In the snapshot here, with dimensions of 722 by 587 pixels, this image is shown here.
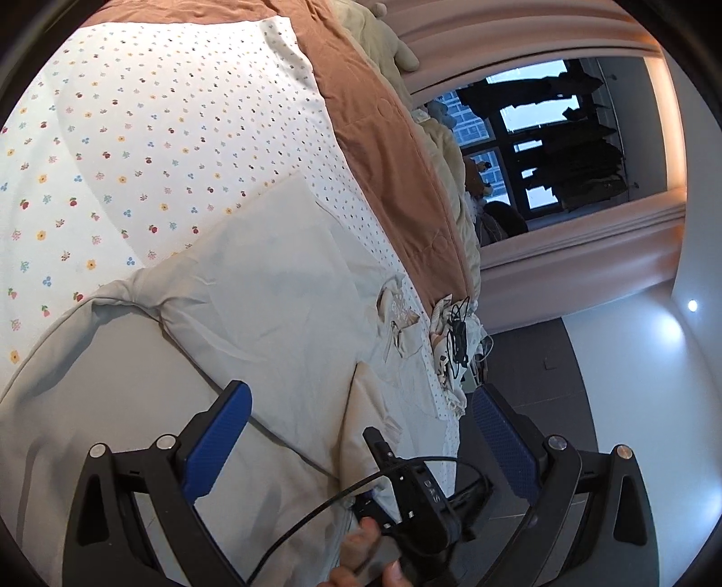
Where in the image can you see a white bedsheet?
(136,149)

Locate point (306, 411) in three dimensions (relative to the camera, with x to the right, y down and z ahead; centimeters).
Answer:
(-5.5, 11.0, 27.6)

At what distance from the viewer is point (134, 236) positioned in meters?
0.151

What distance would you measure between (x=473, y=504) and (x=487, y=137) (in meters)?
2.397

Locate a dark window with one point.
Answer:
(535, 117)

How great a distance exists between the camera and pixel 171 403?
15.0 centimetres

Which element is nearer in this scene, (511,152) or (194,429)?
(194,429)

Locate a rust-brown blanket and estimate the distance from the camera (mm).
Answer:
[388,149], 558 mm

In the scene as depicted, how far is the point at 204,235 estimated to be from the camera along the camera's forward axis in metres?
0.195

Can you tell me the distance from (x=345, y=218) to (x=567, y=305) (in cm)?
177.1

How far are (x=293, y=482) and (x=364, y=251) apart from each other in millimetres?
375

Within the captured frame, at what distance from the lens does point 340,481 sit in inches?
10.59

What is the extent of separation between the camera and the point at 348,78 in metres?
0.445

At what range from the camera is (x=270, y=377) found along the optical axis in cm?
23.6

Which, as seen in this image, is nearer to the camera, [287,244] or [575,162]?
[287,244]

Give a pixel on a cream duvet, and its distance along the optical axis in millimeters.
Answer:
[447,149], 865 millimeters

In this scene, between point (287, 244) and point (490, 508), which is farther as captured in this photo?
point (287, 244)

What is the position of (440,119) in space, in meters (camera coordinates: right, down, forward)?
(0.485, -1.103, 1.327)

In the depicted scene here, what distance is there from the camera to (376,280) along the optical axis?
0.474 m

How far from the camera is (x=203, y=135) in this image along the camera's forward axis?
0.224 meters

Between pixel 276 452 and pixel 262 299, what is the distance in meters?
0.142
